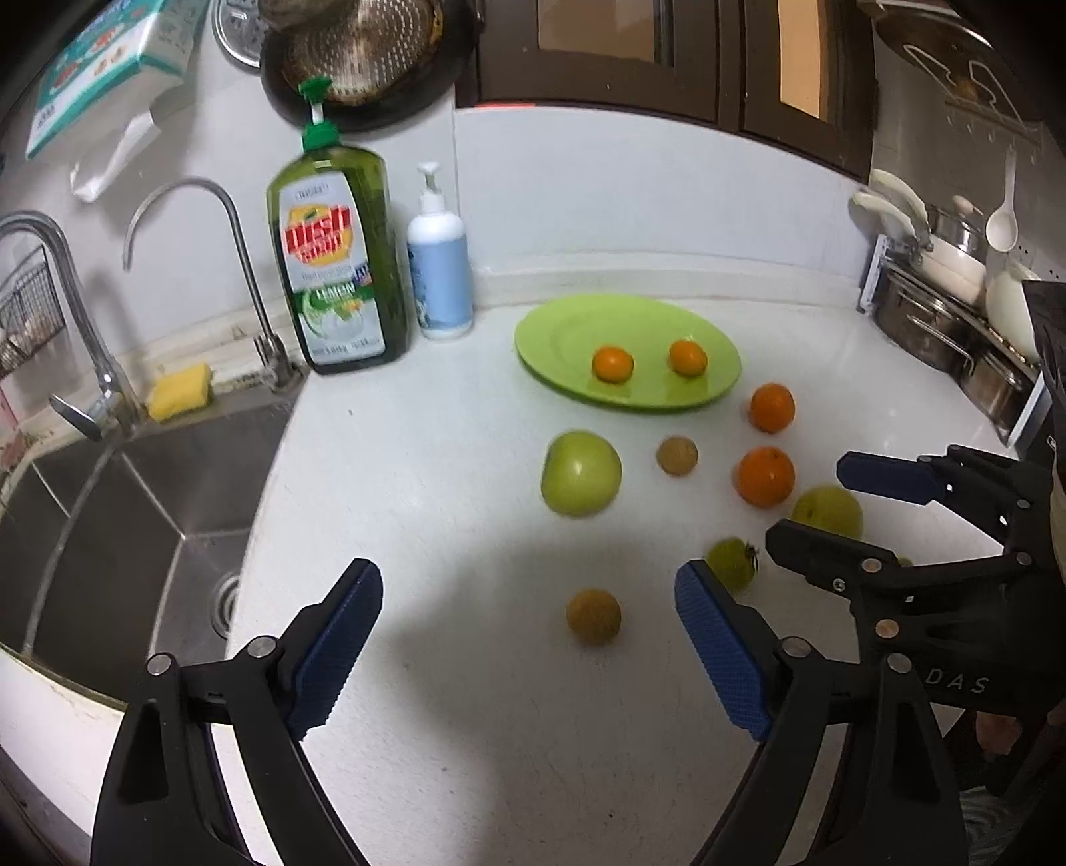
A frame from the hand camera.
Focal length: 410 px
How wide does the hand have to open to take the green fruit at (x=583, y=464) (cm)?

4.5 cm

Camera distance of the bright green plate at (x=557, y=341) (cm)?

39.4 cm

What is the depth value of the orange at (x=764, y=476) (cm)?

23.0 cm

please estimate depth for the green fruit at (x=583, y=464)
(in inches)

8.7 in

